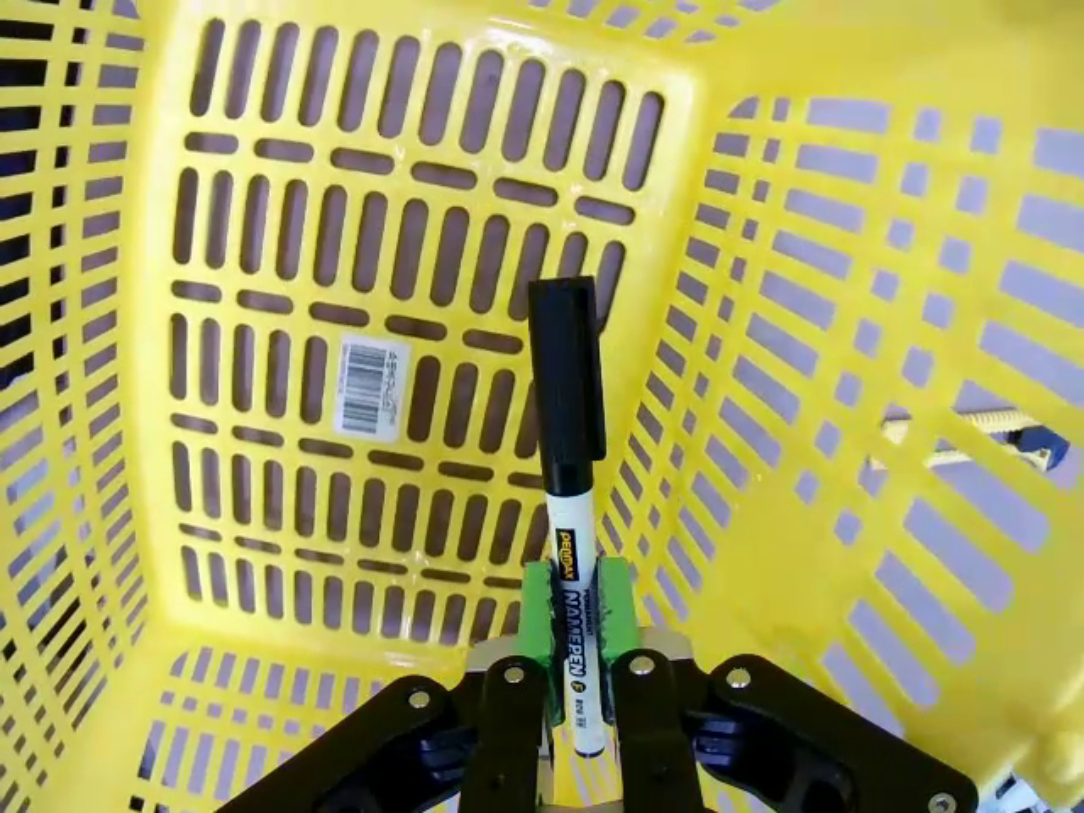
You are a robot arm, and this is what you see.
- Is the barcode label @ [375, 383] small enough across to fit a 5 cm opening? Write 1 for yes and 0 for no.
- 1
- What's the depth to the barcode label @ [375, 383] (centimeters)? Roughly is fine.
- 22 cm.
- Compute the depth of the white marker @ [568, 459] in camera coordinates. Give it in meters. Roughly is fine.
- 0.14 m.
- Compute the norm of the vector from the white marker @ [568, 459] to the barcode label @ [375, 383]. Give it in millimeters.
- 106 mm.
